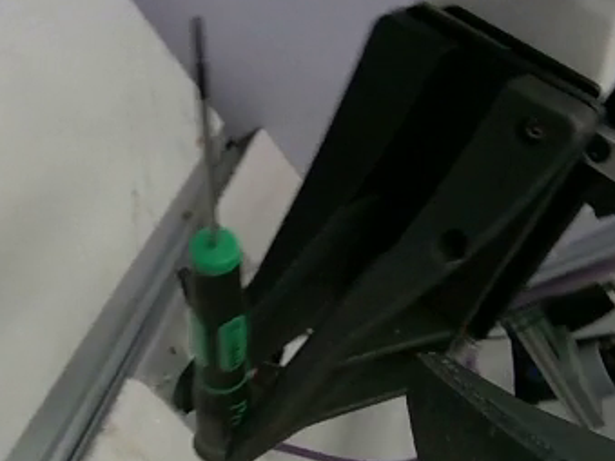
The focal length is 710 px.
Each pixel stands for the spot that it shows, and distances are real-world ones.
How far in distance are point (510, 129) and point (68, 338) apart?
327 mm

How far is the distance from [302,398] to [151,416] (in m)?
0.289

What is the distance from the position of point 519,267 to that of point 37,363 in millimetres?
290

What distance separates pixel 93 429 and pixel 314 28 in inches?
18.12

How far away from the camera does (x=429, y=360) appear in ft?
0.463

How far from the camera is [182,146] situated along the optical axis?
2.132 ft

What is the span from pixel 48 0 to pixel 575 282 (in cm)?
56.8

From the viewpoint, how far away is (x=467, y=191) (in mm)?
190

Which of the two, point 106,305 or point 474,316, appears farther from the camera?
point 106,305

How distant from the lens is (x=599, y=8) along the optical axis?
186mm

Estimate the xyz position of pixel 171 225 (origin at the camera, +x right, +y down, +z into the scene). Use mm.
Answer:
(-113, -3, 580)

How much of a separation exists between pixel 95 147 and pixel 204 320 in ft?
1.385

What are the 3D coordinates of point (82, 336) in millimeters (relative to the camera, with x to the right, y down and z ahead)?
(-145, 68, 439)

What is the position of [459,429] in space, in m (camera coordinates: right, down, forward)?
(0.025, 0.034, 0.120)

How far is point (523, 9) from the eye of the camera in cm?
19.6

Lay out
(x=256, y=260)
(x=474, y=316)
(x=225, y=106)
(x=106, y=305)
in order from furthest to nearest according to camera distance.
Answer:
(x=225, y=106), (x=256, y=260), (x=106, y=305), (x=474, y=316)

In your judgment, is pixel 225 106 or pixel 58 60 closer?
pixel 58 60

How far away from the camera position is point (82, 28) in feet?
1.951

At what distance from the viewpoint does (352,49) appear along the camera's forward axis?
724mm

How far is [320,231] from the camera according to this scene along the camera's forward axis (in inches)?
8.03

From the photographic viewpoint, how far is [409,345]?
212mm

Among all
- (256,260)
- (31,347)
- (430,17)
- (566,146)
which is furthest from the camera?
(256,260)

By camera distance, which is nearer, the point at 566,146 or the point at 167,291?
the point at 566,146
